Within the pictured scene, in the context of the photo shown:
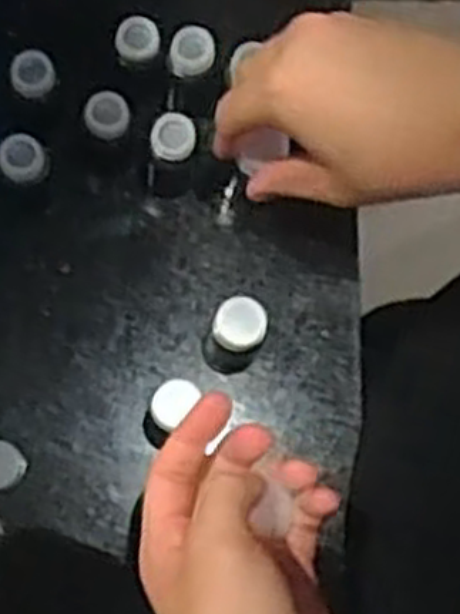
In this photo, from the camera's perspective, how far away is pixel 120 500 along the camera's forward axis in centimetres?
56.2

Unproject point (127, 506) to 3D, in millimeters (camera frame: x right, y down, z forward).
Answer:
(-54, 105, 561)

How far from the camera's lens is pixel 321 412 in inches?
23.04

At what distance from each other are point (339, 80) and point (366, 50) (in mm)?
16

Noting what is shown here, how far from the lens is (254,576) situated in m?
0.390

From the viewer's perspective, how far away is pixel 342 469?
22.93 inches

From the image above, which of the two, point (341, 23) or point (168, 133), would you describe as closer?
point (341, 23)

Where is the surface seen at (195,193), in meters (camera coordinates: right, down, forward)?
(-0.020, -0.063, 0.608)

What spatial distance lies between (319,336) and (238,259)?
6.1 centimetres

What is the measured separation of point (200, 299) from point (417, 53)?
18.8cm

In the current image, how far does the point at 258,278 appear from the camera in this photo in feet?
1.954

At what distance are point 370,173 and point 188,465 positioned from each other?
0.148 meters

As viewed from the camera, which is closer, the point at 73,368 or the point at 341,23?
the point at 341,23

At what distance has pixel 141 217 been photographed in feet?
1.985

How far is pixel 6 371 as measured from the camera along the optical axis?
1.888ft

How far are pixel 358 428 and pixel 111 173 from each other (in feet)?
0.647

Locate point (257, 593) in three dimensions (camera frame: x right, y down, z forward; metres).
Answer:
(0.010, 0.104, 0.389)

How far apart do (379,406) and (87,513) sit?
6.71 inches

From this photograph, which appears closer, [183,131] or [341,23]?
[341,23]

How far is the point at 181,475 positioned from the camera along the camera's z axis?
456 mm

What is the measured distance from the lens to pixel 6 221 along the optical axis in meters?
0.594
